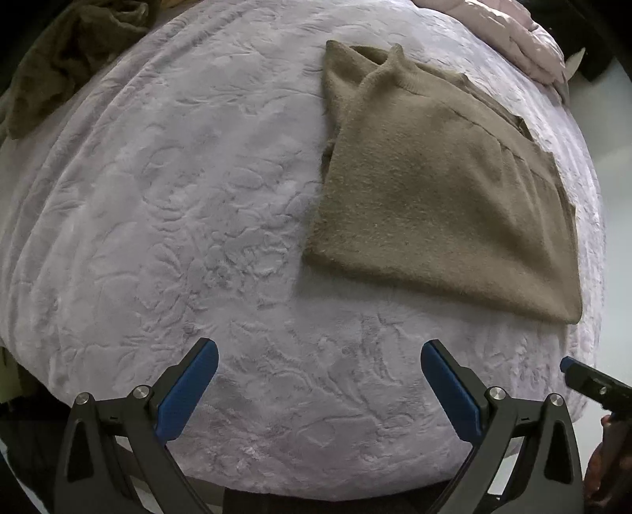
**Question:** Which of the lilac embossed bedspread near (178,206) and the tan knitted sweater near (442,194) is at the greater distance from the camera?
**Answer:** tan knitted sweater

**Question:** How far away from the viewer does the surface at (287,424) sit? [inches] Just the number.
**Answer:** 5.2

**Question:** What depth does the camera see the surface at (395,357) at? [inches] Just the number.
**Answer:** 5.8

**Question:** Can you tell how far the surface at (449,284) is from the camera? [inches] Just the number.
**Answer:** 6.0

**Question:** How far into the scene is the surface at (518,332), counting from the camera? [inches] Just the number.
**Answer:** 6.4

**Question:** Please estimate how far the tan knitted sweater near (442,194) lies from the lilac embossed bedspread near (178,206). [inches] Just the number.
**Answer:** 7.6

**Question:** Determine whether the surface at (295,189) is positioned at a distance of less than 3 inches from the camera. (Y/N)
**Answer:** N

**Question:** How far off is the surface at (272,171) from whoever took this picture? [inches] Just the number.
**Answer:** 6.0

